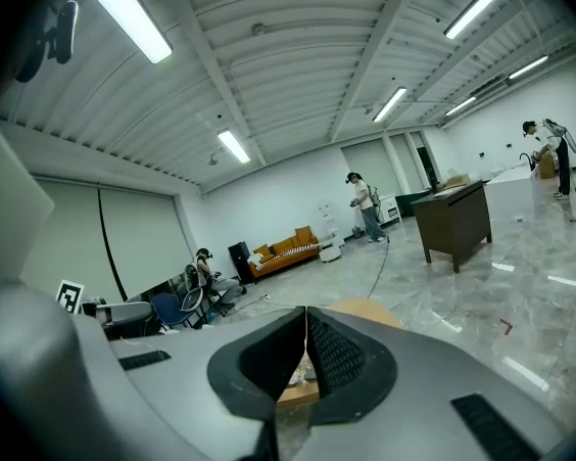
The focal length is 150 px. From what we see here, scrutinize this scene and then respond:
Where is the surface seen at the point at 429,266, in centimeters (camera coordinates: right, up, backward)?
(162.4, -41.9, -133.4)

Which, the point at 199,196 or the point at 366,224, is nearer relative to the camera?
the point at 366,224

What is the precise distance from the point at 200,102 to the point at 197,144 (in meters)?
0.98

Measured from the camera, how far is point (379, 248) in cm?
254.9

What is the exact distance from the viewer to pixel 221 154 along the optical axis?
309.3 cm

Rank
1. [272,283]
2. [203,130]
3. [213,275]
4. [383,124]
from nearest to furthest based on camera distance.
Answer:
[203,130] < [213,275] < [272,283] < [383,124]

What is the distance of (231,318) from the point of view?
7.489ft

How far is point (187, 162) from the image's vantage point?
9.140ft

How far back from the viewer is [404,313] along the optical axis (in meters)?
0.98

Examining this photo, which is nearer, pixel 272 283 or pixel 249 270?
pixel 272 283

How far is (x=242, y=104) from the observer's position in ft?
6.36

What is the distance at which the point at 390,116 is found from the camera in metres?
3.25

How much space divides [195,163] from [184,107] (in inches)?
61.38

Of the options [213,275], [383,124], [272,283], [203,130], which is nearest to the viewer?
[203,130]

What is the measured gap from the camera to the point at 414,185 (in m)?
3.99

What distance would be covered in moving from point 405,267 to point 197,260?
3.28 metres

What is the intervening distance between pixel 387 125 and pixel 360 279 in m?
4.66

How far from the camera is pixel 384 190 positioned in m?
4.11

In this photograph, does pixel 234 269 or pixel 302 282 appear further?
pixel 234 269

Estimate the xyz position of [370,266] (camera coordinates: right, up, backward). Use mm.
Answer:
(1230, -544, -2092)

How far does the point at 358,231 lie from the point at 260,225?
8.781 feet

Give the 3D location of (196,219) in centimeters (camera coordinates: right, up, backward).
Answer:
(-228.3, 28.0, -361.9)

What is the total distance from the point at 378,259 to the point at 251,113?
124.63 inches
